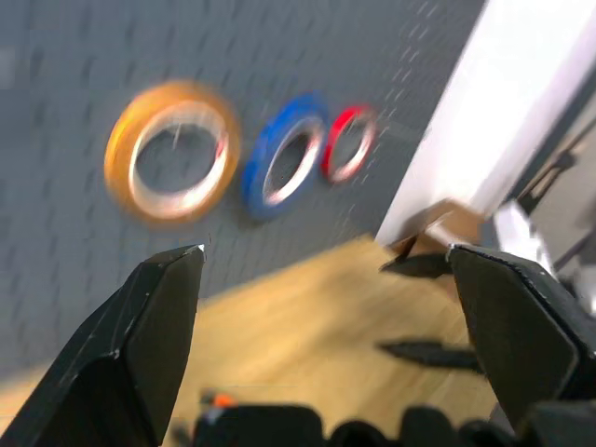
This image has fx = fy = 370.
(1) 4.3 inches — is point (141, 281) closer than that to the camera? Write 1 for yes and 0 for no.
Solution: 1
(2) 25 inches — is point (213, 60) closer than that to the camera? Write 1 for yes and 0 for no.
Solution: 1
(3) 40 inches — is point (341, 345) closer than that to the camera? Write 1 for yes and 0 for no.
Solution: 1
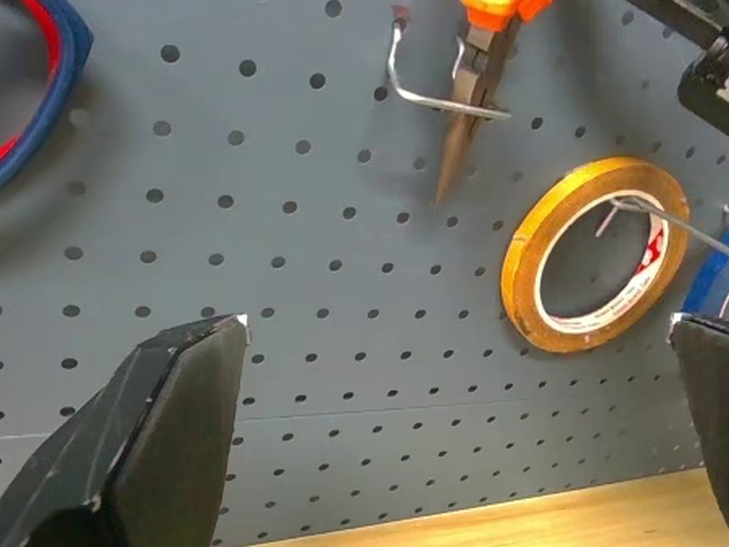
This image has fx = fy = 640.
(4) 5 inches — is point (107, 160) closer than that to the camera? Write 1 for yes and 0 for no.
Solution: 0
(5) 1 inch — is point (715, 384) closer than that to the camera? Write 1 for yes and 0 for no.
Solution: 0
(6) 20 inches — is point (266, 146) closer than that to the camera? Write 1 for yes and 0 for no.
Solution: 1
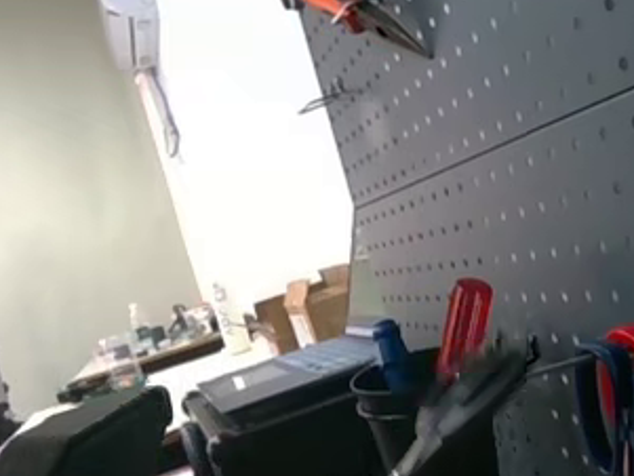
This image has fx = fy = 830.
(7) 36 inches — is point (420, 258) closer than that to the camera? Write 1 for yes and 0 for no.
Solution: 1
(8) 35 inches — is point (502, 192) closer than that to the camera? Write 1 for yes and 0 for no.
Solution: 1
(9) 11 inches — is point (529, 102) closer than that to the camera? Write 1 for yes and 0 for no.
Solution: 0
